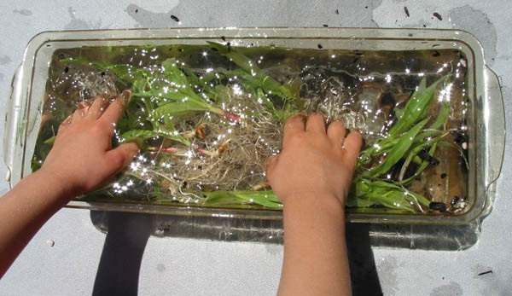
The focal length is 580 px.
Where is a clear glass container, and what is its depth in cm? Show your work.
Location: (277, 37)
Endpoints: (14, 92), (503, 123)
Apparent size = √((503 - 14)² + (123 - 92)²) = 490 px
True size ≈ 39.5 cm
Depth = focal length × true size / apparent size = 580 × 39.5 / 490 = 46.8 cm
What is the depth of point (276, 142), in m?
0.476
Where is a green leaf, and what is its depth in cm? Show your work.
Location: (253, 71)
Endpoints: (208, 42), (290, 98)
Apparent size = √((290 - 208)² + (98 - 42)²) = 99 px
True size ≈ 8.0 cm
Depth = focal length × true size / apparent size = 580 × 8.0 / 99 = 46.9 cm
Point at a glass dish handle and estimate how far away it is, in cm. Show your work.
Location: (494, 126)
Endpoints: (490, 69), (490, 188)
Apparent size = 188 - 69 = 119 px
True size ≈ 9.5 cm
Depth = focal length × true size / apparent size = 580 × 9.5 / 119 = 46.3 cm
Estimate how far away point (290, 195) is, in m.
0.442
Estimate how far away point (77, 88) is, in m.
0.494
